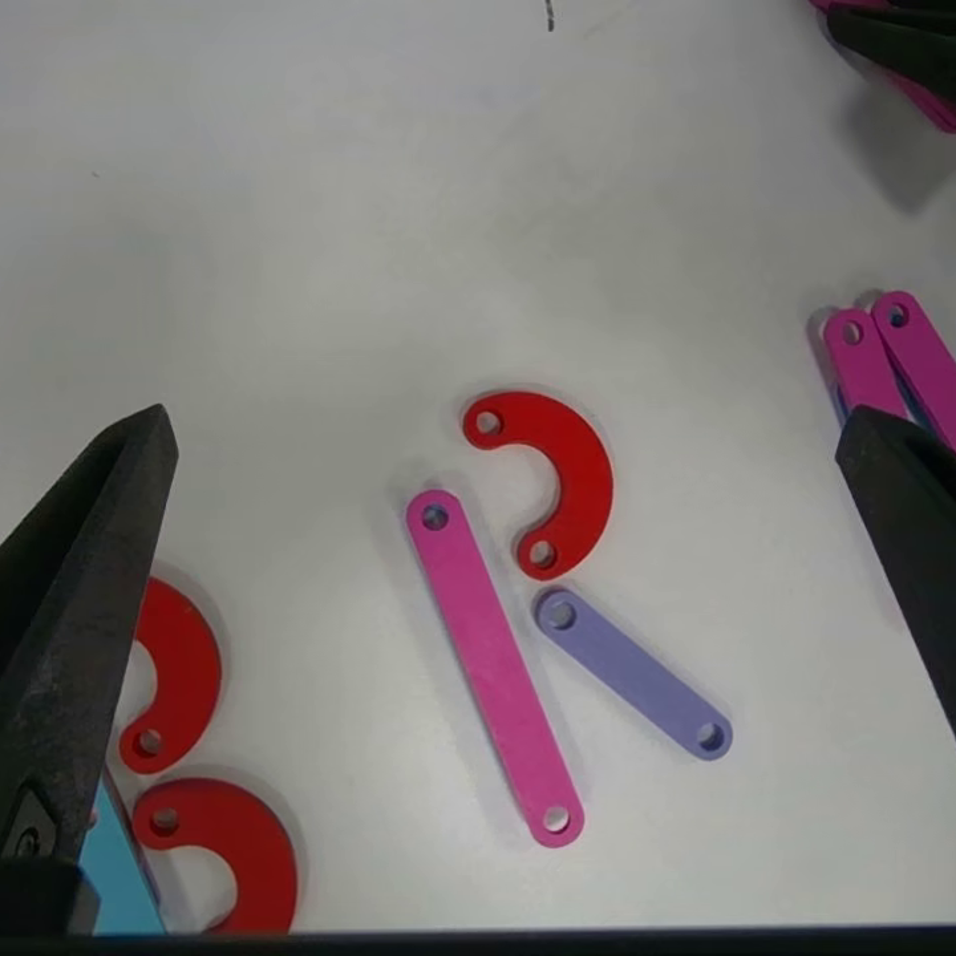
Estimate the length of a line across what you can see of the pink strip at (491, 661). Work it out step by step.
Actual size ≈ 13.1 cm
Opposite edges: (424, 493), (565, 845)
Size in pixels = √((565 - 424)² + (845 - 493)²) = 379 px
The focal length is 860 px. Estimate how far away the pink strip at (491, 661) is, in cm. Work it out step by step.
Depth = focal length × actual size / size in pixels = 860 × 13.1 / 379 = 29.7 cm
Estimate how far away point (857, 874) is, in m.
0.320
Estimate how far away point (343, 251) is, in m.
0.310
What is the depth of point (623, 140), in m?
0.325
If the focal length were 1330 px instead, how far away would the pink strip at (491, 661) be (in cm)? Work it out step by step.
Depth = focal length × actual size / size in pixels = 1330 × 13.1 / 379 = 46.0 cm
